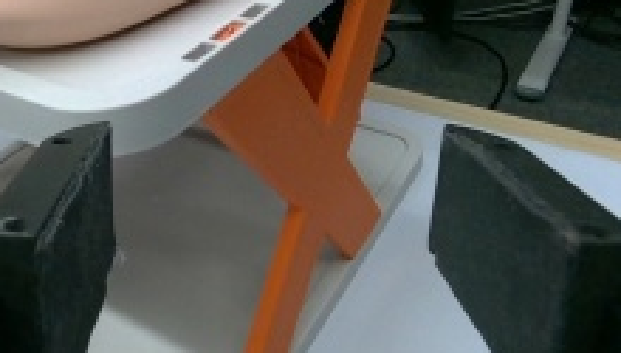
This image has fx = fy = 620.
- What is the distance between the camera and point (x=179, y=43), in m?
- The depth is 0.151m.
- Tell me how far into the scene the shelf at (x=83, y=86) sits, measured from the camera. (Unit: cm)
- 13.5cm, roughly.
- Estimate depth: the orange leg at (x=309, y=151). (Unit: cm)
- I'd estimate 21.9cm.
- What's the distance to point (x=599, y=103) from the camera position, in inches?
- The depth is 65.6in.
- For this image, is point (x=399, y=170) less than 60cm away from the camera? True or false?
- True
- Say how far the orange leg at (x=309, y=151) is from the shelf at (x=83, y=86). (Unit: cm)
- 9.9cm or so.
